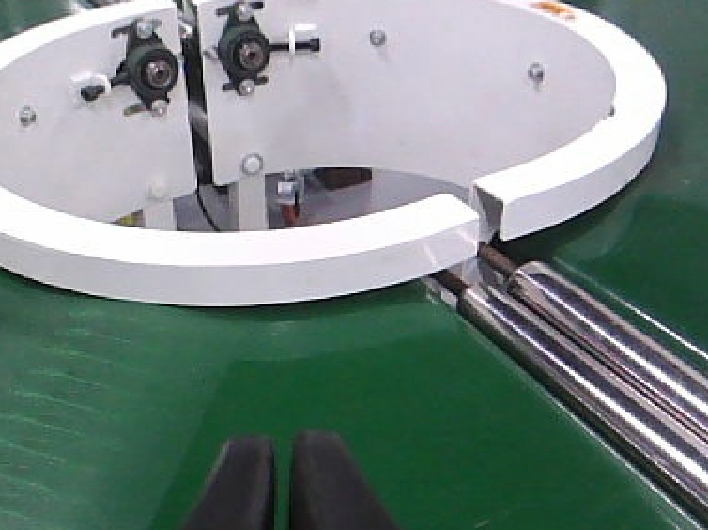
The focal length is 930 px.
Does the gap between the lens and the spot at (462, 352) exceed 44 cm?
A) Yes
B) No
A)
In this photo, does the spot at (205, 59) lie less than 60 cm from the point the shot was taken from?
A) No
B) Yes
A)
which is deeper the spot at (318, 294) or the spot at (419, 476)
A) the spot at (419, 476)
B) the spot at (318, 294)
B)
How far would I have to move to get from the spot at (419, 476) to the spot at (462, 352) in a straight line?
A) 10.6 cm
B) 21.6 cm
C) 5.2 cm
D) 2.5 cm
A)
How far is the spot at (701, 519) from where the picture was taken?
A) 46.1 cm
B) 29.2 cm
A)
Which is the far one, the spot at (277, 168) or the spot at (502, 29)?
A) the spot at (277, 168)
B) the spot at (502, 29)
A)
